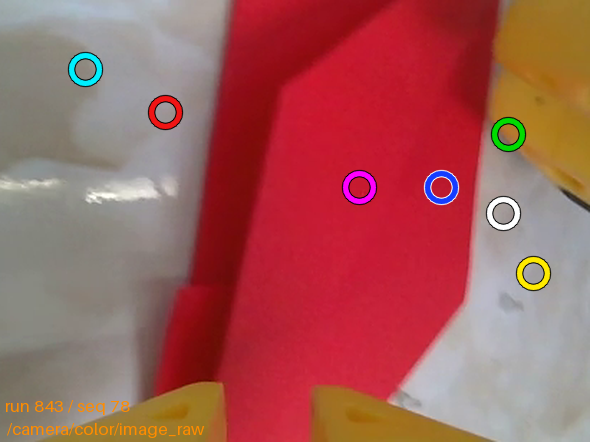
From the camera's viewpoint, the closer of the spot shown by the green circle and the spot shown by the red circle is the spot shown by the red circle.
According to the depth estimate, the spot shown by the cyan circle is 103 mm from the camera.
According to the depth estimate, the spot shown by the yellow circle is 198 mm from the camera.
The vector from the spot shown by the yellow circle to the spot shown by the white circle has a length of 28 mm.
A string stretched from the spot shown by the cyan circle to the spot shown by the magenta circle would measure 72 mm.
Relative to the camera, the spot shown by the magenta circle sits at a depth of 144 mm.
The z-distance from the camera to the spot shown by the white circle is 186 mm.
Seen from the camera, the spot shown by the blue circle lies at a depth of 164 mm.
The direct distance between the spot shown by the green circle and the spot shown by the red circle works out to 97 mm.
